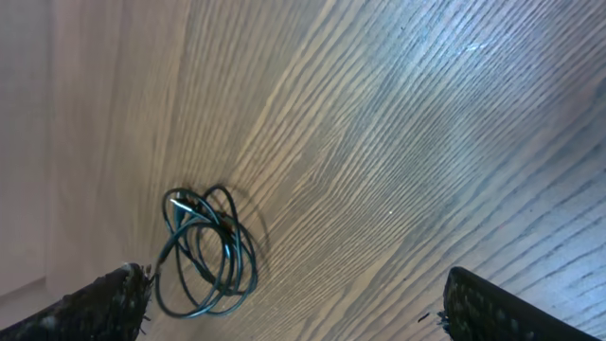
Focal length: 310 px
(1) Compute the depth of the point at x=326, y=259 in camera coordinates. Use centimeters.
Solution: 29.1 centimeters.
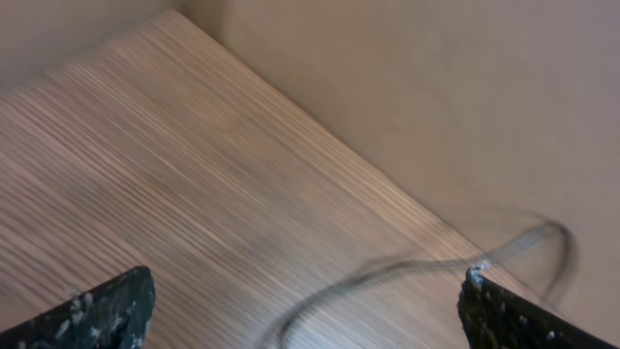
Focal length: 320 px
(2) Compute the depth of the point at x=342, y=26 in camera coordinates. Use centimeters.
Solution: 25.2 centimeters.
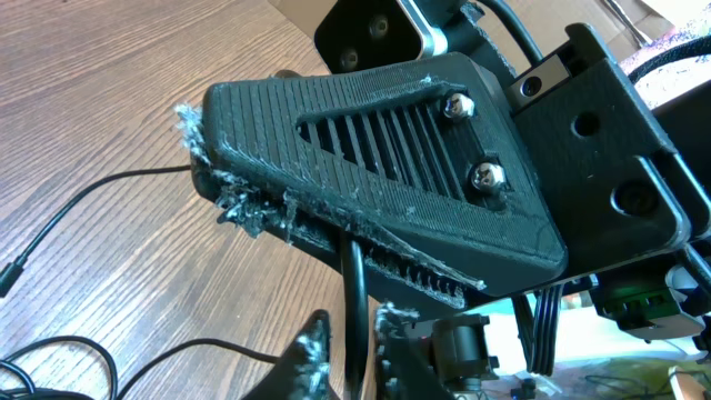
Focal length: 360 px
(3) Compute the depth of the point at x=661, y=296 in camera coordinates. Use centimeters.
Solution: 17.6 centimeters.
